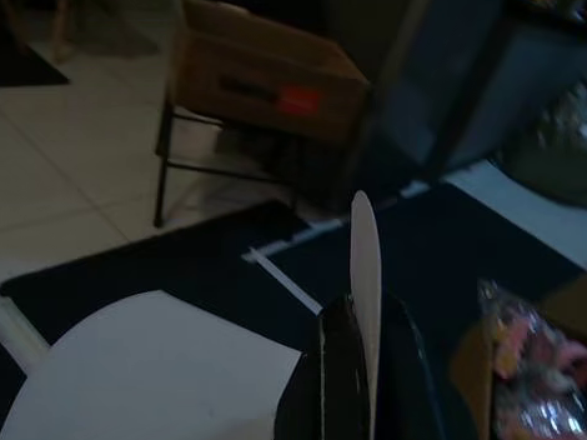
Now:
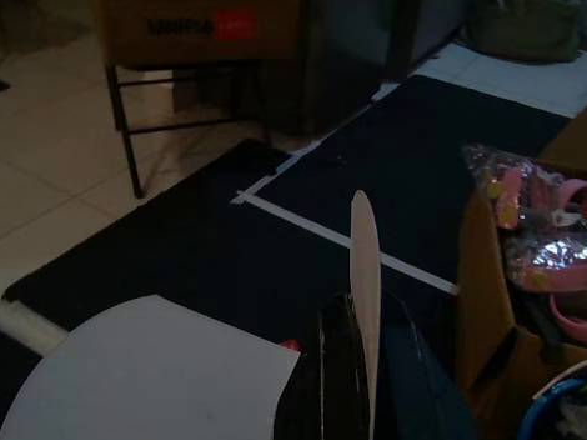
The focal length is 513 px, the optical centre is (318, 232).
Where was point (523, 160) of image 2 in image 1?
[532, 311]
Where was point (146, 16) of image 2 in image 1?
[222, 72]
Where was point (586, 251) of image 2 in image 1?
[573, 424]
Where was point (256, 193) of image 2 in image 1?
[268, 255]
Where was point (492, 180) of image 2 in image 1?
[498, 322]
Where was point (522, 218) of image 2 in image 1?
[519, 370]
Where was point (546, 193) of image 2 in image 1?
[547, 350]
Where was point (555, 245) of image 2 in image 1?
[544, 408]
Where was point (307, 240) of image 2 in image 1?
[304, 317]
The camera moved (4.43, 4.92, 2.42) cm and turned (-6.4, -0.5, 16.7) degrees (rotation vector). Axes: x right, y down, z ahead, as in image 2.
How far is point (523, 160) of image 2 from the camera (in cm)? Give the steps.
In image 1: (532, 311)
Lens distortion: small
Corrected for the turn = (532, 311) rotated by (6.4, 0.5, -16.7) degrees = (542, 189)
Shift in y = 189 - 160 = 29 px
Pixels from centre = 189 - 232 = -43 px
Depth = (focal length * move down - pixels from centre * move ahead) / shift = (513 * 4.92 - (-43) * 2.42) / 29 = (2523.96 - (-104.06)) / 29 = 2628.02 / 29 = 90.6 cm
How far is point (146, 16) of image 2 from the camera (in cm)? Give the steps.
In image 1: (222, 72)
Lens distortion: small
Corrected for the turn = (222, 72) rotated by (6.4, 0.5, -16.7) degrees = (171, 44)
Shift in y = 44 - 16 = 28 px
Pixels from centre = 44 - 232 = -188 px
Depth = (focal length * move down - pixels from centre * move ahead) / shift = (513 * 4.92 - (-188) * 2.42) / 28 = (2523.96 - (-454.96)) / 28 = 2978.92 / 28 = 106.4 cm
